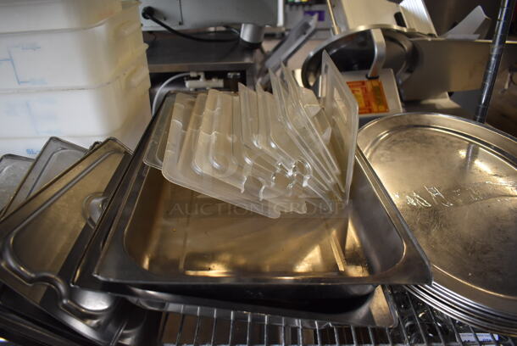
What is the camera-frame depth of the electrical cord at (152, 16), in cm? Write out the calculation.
Edge pixels: (143, 8), (238, 40)
True size across the line of sight ≈ 29.9 cm
Size in the image = √((238 - 143)² + (40 - 8)²) = 100 px
Focal length ≈ 390 px
Distance from the camera = focal length × true size / size in the image = 390 × 29.9 / 100 = 116.6 cm
